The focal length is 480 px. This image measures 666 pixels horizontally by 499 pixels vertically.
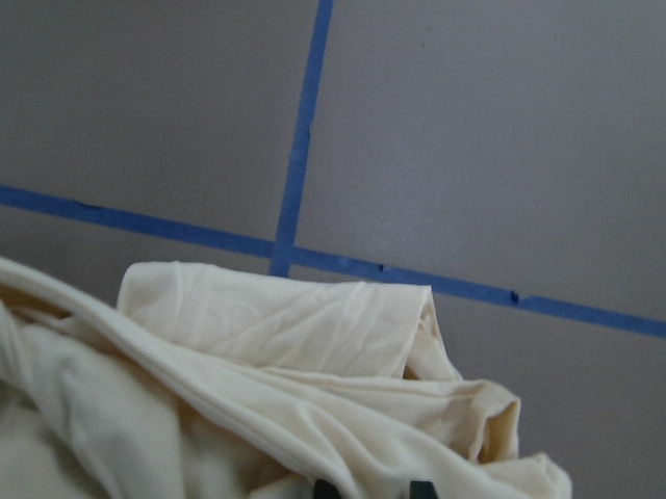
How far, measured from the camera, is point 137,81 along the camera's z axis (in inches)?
10.78

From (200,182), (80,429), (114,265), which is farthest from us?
(200,182)

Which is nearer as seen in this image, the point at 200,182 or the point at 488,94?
the point at 200,182

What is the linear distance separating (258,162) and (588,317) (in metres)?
0.203

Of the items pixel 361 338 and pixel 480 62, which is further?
pixel 480 62

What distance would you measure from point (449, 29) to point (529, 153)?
0.118 m

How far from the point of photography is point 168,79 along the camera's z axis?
0.916ft

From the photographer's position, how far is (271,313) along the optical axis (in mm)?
203

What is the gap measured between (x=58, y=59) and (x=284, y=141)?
5.26 inches

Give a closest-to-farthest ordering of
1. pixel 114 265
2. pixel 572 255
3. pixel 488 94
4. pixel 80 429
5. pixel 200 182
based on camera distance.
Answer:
pixel 80 429, pixel 114 265, pixel 200 182, pixel 572 255, pixel 488 94

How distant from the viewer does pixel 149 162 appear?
0.824 feet

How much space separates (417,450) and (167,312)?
0.112 m

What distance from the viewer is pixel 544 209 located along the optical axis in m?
0.298

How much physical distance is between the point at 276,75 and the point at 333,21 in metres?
0.072

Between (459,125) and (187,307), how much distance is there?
8.37 inches

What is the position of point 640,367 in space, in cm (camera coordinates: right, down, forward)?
(16.6, 6.5, 26.0)

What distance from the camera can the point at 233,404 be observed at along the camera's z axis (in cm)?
16.7

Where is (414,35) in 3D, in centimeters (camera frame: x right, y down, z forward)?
(5.8, -15.4, 34.8)

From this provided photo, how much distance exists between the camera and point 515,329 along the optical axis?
25.4 centimetres

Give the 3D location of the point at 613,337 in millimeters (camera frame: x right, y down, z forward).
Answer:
(154, 49, 265)

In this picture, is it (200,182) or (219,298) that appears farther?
(200,182)

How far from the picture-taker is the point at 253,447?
0.556 feet

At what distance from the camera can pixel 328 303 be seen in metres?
0.211
